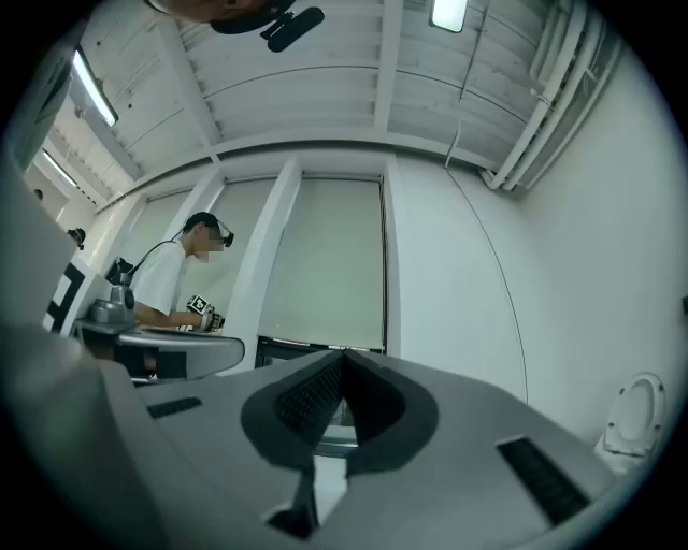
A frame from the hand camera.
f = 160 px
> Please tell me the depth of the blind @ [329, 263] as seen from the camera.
100 centimeters.
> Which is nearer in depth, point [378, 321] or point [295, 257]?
Point [378, 321].
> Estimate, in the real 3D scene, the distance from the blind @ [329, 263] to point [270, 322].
49 centimeters.
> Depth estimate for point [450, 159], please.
118 centimeters.
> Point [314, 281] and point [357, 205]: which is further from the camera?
Point [357, 205].
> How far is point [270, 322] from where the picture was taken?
85 centimeters.
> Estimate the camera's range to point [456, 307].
69 centimeters.
